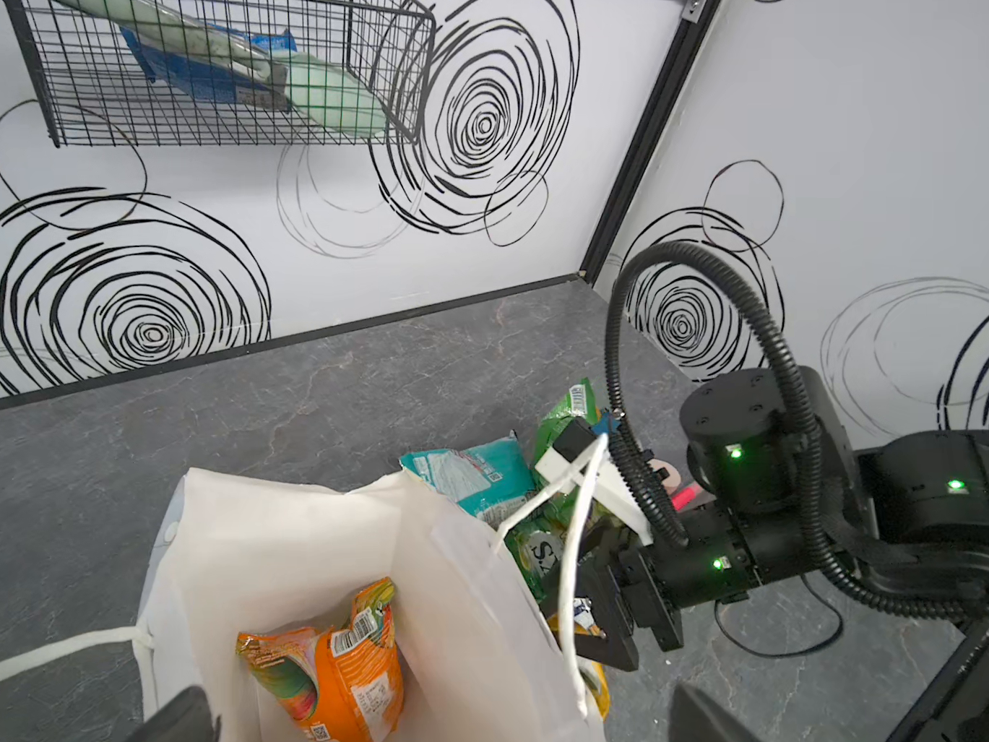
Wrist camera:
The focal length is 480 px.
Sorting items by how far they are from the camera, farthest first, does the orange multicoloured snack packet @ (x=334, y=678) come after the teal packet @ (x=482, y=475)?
yes
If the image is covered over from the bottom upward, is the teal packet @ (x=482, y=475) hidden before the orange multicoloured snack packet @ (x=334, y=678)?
no
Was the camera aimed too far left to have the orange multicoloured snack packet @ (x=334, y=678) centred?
no
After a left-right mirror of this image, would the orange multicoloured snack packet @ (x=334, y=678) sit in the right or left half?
right
